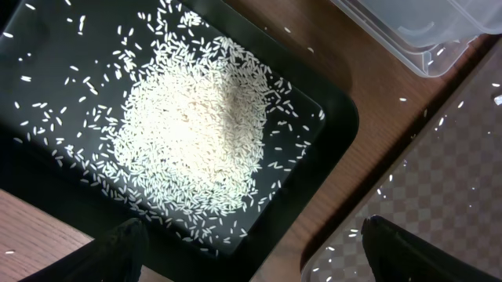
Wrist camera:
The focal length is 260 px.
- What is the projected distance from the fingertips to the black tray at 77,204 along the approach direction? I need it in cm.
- 8 cm
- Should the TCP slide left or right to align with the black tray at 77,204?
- left
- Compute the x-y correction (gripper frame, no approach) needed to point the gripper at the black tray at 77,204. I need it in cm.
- left 14 cm, down 6 cm
